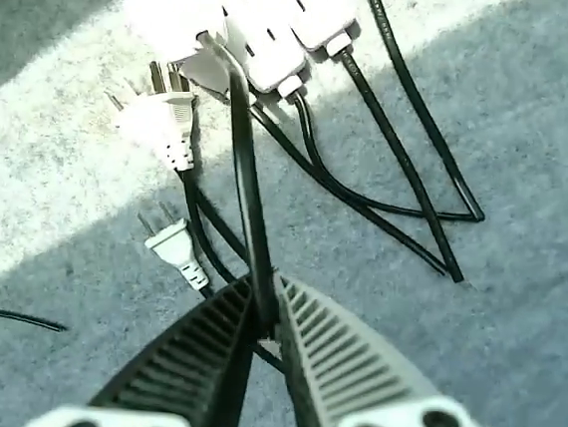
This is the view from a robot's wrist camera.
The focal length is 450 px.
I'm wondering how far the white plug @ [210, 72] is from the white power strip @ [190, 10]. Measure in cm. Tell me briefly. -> The white power strip @ [190, 10] and the white plug @ [210, 72] are 2.8 centimetres apart.
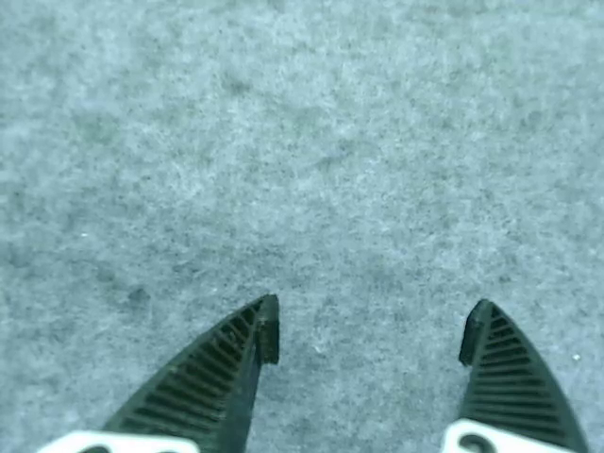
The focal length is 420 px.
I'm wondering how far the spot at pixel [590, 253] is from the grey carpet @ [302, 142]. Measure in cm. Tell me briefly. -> The grey carpet @ [302, 142] and the spot at pixel [590, 253] are 10.2 centimetres apart.
